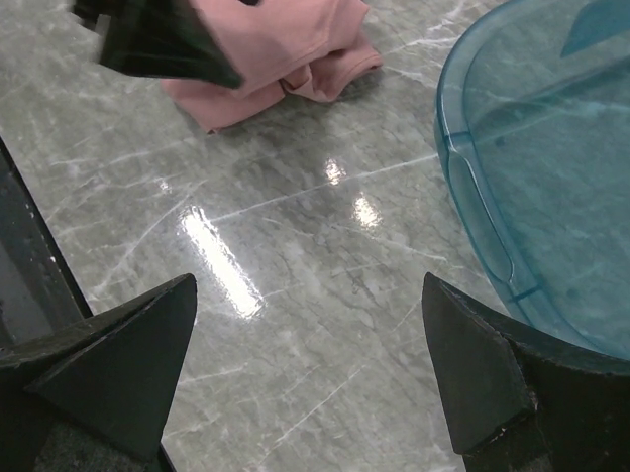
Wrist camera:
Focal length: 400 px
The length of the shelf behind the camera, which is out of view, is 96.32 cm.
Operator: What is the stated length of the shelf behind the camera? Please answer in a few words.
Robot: 96.32 cm
Operator: From the camera, how far is the surface at column 112, row 196 in centimeters?
Robot: 36.5
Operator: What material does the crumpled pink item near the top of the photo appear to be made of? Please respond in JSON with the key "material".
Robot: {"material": "fabric"}
Operator: I'd like to know the distance between the t-shirt near column 293, row 41 and the surface at column 474, row 105. Give it in centimeters.
Robot: 15.5
Operator: Please report the distance between the lens and the surface at column 474, row 105. Give it in centimeters.
Robot: 32.5
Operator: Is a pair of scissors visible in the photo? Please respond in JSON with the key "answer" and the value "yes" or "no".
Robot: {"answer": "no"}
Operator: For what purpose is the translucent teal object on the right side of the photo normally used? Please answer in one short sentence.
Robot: It is normally used to hold or store items.
Operator: In terms of depth, which comes first from the camera: the surface at column 271, row 93 or the surface at column 18, row 21?
Robot: surface at column 271, row 93
